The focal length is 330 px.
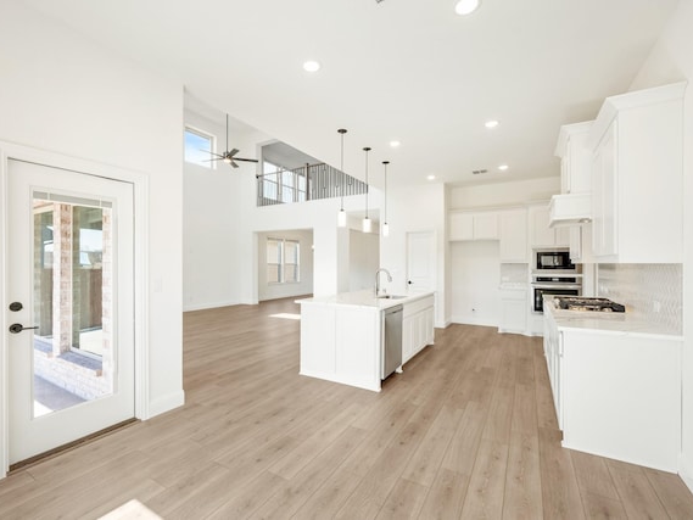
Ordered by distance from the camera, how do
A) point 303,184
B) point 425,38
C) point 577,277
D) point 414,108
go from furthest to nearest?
point 303,184, point 577,277, point 414,108, point 425,38

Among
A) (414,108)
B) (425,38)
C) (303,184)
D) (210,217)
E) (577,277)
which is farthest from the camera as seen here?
(303,184)

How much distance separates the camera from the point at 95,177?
2566 millimetres

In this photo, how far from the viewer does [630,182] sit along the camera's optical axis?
2366 mm

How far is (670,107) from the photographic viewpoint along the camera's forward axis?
7.38ft

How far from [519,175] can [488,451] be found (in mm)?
5454

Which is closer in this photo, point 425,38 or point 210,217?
point 425,38

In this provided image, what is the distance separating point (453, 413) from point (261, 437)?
5.75 ft

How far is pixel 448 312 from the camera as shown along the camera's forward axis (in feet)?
23.8

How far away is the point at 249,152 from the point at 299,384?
9058 mm

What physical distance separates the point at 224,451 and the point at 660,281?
3.55 m

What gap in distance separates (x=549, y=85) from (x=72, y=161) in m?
4.16

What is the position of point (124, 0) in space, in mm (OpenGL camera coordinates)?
(-1442, 1685, -2107)

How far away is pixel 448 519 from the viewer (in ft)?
5.96

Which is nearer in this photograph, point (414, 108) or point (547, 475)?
point (547, 475)

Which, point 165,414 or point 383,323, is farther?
point 383,323

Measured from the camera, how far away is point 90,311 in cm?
260

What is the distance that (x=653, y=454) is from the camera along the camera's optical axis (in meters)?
2.32

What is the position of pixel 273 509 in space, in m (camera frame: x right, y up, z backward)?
(-0.41, -1.39, -1.84)

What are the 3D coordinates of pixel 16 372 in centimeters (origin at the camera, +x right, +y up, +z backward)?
(-222, -75, -216)

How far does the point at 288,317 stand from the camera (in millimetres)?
8059

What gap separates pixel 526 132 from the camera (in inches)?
171

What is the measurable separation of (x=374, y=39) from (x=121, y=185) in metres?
2.36
